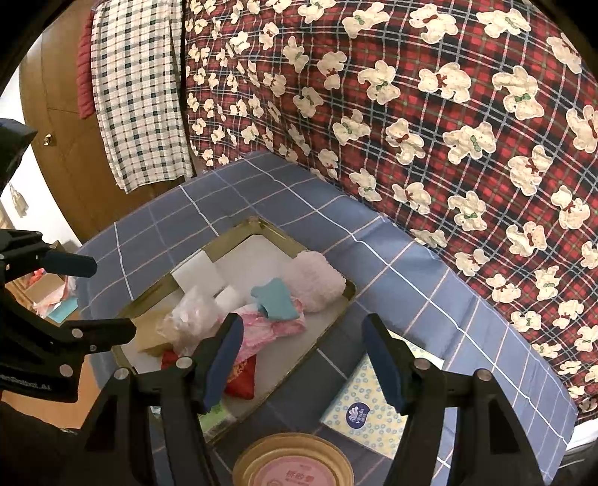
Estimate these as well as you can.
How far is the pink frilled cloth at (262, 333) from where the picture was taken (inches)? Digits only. 8.7
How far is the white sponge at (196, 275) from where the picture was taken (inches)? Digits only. 10.8
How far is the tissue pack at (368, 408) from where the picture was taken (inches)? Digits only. 7.3
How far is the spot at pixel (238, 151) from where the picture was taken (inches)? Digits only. 28.6
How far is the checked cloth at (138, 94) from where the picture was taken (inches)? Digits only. 21.7
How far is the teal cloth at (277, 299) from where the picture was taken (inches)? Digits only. 9.3
